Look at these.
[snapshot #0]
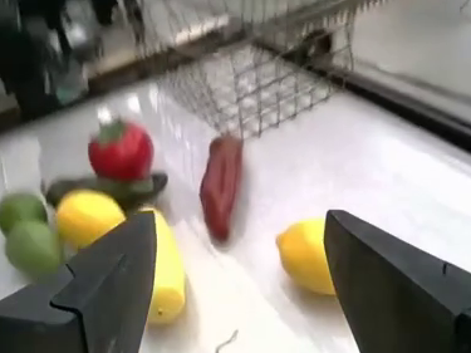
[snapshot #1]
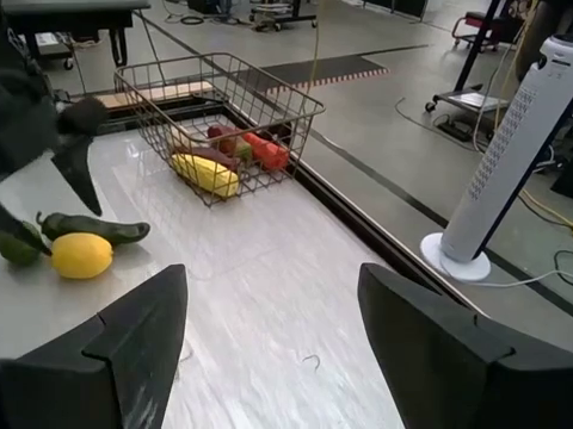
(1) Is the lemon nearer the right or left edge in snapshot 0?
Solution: right
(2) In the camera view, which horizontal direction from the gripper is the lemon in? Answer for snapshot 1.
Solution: left
